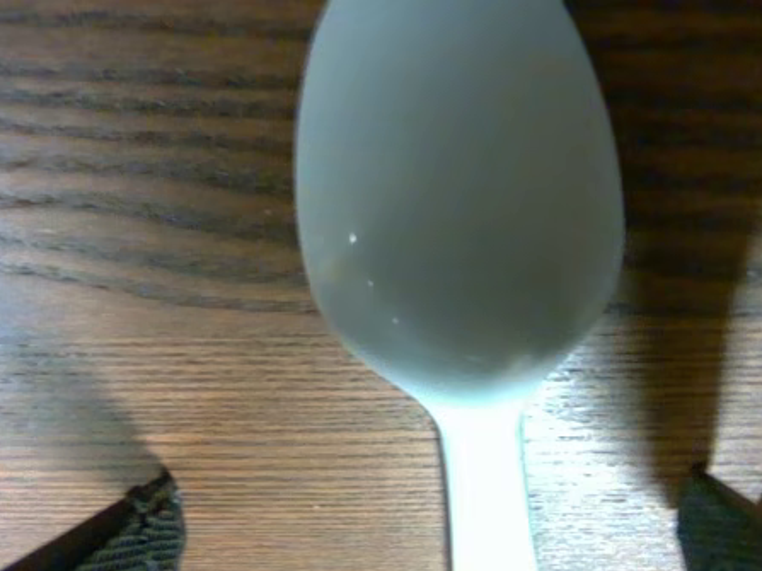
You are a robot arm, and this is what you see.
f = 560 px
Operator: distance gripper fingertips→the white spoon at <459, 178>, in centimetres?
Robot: 6.3
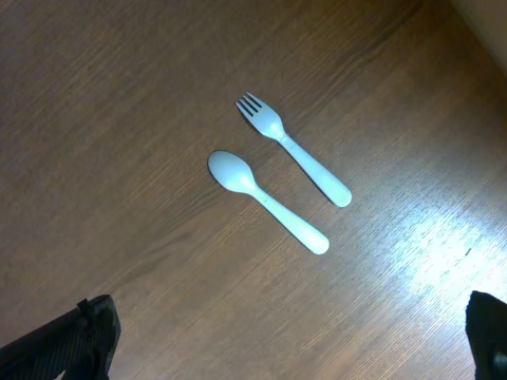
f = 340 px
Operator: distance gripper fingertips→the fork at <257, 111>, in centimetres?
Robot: 28.3
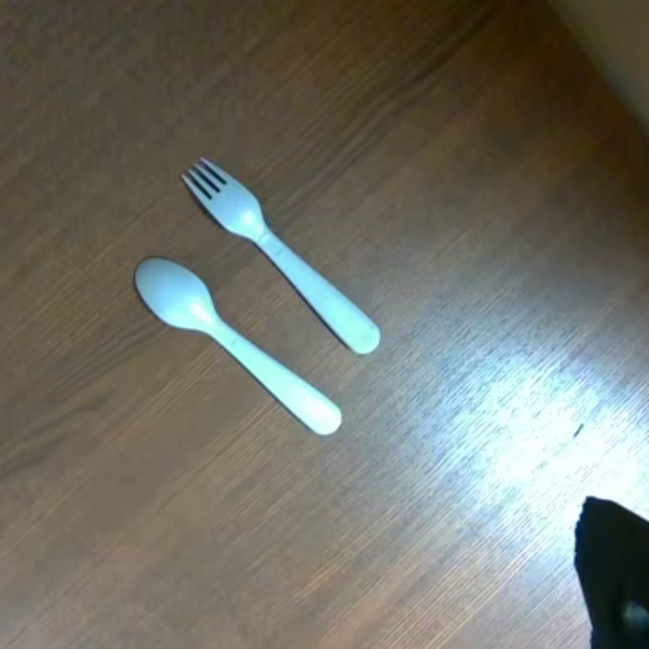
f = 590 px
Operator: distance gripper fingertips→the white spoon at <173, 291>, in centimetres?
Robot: 26.9
